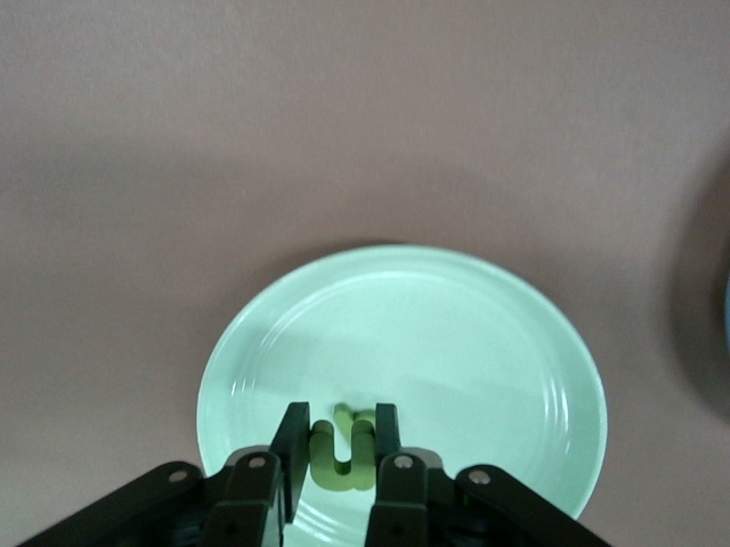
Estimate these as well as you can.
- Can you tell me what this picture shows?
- A black two-fingered gripper holds a curvy green piece over a pale mint-green plate on a plain greyish-brown surface.
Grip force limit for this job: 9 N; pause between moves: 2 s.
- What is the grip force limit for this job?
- 9 N
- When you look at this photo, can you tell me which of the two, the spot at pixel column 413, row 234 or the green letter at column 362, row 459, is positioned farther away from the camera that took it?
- The spot at pixel column 413, row 234
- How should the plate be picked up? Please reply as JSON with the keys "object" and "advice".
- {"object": "plate", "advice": "Grip it by the rim and keep it level so nothing on it slides off."}
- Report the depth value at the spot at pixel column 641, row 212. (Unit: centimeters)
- Approximately 20.4 centimeters
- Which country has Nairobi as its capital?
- Kenya
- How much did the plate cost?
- The photo can't tell me that.
